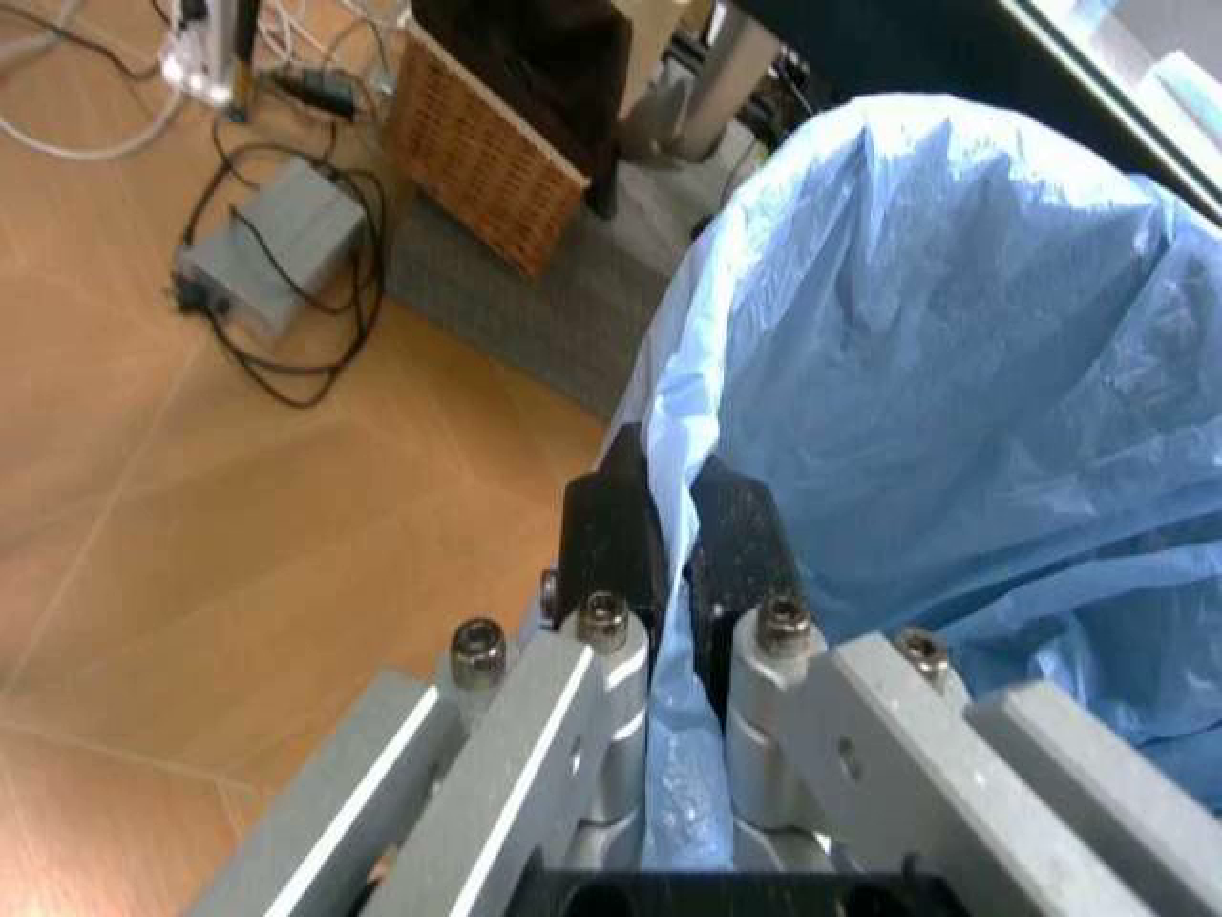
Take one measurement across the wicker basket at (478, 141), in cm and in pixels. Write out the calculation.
True size ~ 18.8 cm
Edge pixels: (430, 196), (509, 108)
Size in the image = sqrt((509 - 430)**2 + (196 - 108)**2) = 118 px
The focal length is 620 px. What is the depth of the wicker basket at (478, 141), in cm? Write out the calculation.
Distance from the camera = focal length * true size / size in the image = 620 * 18.8 / 118 = 98.8 cm
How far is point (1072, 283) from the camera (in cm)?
16.8
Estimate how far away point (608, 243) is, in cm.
125.1
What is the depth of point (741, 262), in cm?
13.0
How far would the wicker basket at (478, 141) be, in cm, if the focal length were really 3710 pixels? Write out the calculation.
Distance from the camera = focal length * true size / size in the image = 3710 * 18.8 / 118 = 591.1 cm
